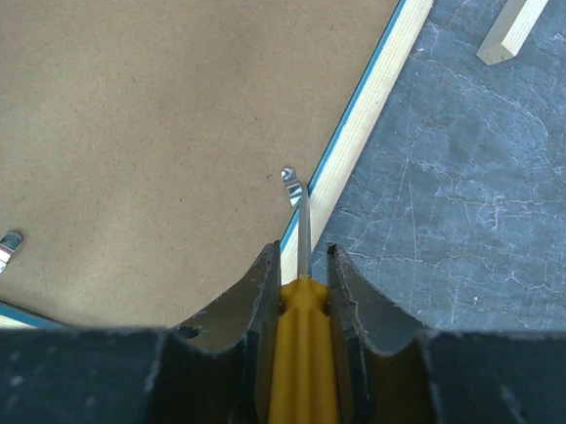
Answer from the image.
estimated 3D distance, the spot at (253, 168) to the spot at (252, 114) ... 1 in.
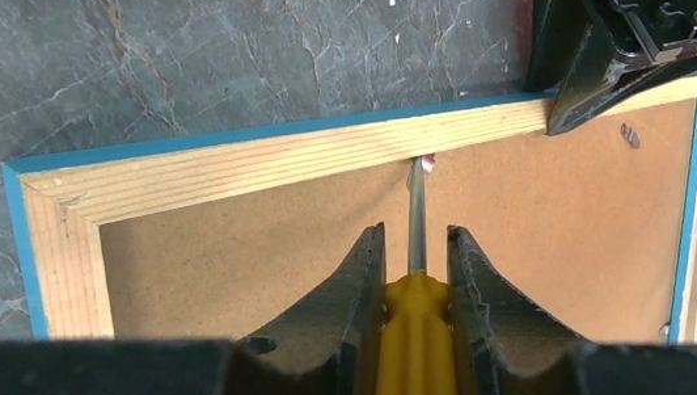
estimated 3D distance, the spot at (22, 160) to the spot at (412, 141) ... 5 in.
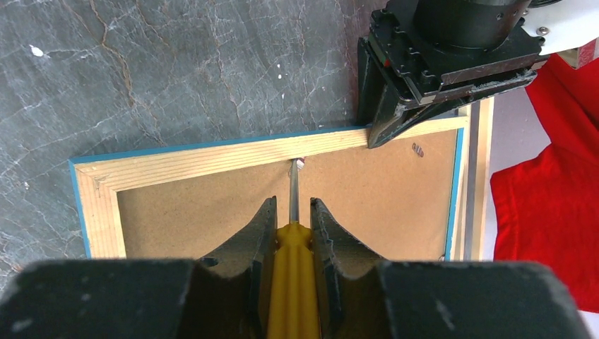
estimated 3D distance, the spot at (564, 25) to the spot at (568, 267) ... 10 in.
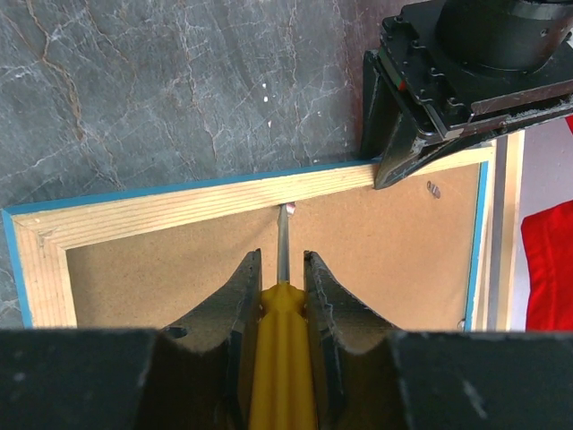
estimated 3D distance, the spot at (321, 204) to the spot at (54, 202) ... 6 in.
